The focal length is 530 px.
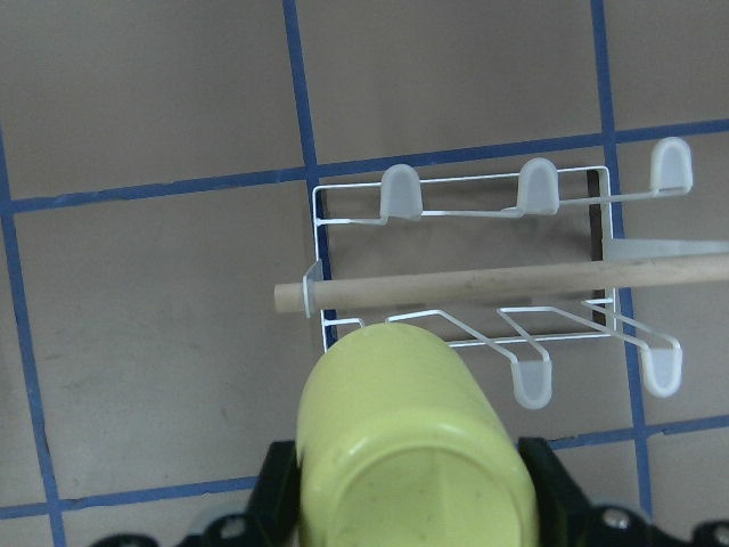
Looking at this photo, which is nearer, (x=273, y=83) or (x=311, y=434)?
(x=311, y=434)

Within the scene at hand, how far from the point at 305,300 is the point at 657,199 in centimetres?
32.4

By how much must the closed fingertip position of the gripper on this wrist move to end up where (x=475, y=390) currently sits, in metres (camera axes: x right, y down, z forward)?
(0.021, -0.023, 0.000)

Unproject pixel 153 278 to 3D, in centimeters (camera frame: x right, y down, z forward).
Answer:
(-16.6, 0.3, 41.2)

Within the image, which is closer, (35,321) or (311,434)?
(311,434)

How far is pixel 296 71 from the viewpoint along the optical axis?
40.4cm

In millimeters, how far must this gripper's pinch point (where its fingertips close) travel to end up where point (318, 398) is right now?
34

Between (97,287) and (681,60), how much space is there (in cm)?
48.9

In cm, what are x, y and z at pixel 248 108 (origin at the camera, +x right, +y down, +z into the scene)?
(-9.0, -12.8, 40.6)

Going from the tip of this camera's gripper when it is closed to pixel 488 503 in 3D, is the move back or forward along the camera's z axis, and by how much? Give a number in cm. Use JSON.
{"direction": "back", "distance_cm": 3.4}

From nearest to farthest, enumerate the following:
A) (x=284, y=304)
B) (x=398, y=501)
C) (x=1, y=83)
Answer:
(x=398, y=501)
(x=284, y=304)
(x=1, y=83)

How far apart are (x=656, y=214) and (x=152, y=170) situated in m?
0.399

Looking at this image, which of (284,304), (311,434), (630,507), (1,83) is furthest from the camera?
(630,507)

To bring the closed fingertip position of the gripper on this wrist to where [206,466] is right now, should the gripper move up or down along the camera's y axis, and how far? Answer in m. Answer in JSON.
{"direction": "down", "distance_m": 0.096}

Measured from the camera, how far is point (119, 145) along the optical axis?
404mm

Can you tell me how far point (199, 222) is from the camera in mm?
410

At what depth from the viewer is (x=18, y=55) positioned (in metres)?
0.396

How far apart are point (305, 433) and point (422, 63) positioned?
13.14 inches

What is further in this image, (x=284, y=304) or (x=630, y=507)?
(x=630, y=507)

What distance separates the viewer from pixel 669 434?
43.5 cm

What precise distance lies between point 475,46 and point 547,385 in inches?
10.59

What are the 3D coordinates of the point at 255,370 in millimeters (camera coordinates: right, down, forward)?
(-88, 76, 421)

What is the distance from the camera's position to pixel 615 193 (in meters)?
0.420

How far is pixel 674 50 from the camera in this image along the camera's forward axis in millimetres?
411

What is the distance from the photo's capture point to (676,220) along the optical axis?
0.424 meters

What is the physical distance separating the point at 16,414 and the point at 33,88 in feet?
0.832

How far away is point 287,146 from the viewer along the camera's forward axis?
40.8 centimetres
